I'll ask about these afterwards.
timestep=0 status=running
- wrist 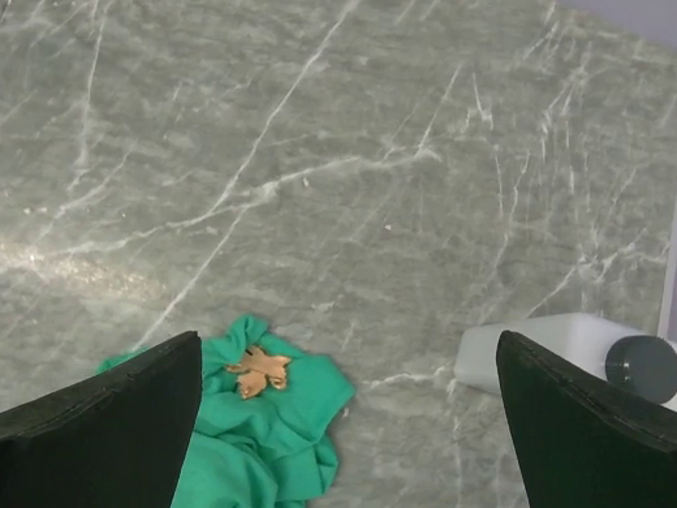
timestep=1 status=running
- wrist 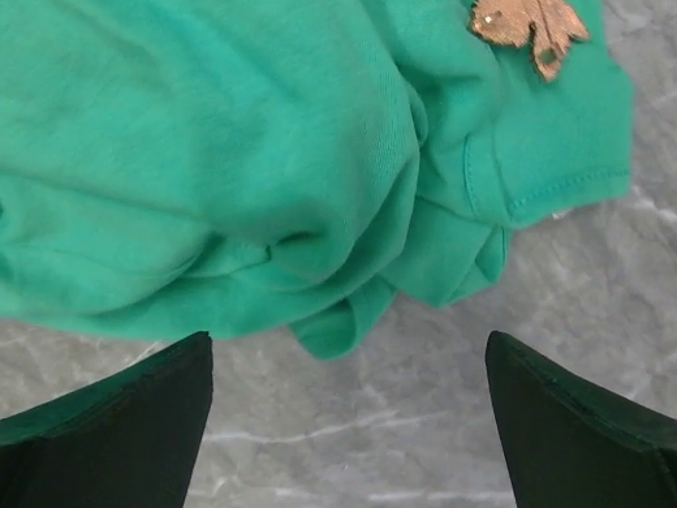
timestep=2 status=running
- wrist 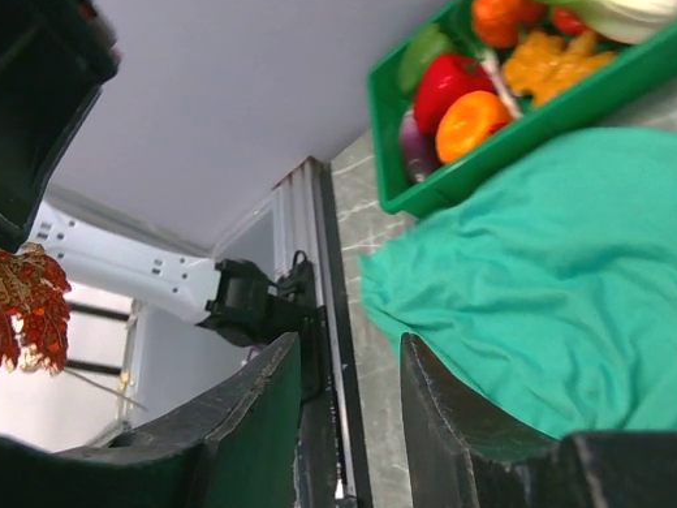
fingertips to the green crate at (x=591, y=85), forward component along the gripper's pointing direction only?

32.1 centimeters

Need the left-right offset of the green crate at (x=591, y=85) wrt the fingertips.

right 19.2 centimeters

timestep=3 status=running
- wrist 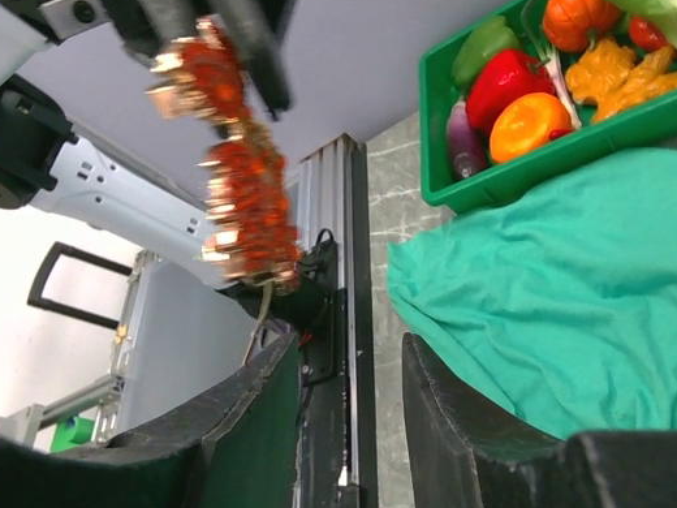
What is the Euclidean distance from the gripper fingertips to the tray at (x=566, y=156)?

39.8 centimeters

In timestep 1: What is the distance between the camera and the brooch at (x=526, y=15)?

14.5 centimeters

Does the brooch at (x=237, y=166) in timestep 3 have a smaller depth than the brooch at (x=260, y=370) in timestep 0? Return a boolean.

true

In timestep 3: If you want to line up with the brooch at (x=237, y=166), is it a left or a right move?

left

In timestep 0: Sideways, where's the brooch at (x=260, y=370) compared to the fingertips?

left 7.3 centimeters

